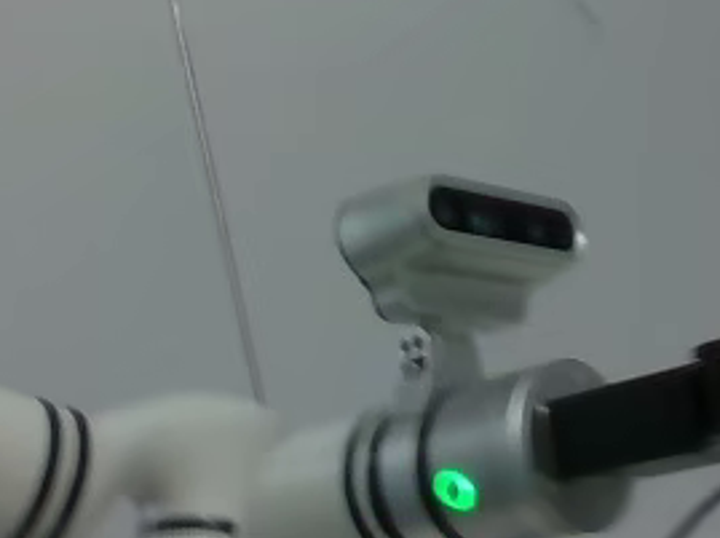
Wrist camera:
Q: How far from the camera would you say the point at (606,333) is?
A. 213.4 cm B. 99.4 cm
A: B
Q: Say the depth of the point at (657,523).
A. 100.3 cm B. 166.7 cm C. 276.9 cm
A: A
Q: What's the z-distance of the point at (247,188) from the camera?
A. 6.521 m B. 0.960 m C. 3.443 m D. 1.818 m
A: B
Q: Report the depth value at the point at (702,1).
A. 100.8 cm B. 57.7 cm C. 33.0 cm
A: A
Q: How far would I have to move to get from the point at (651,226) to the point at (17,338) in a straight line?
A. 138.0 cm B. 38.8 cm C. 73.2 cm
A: B
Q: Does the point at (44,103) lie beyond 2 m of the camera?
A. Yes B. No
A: B
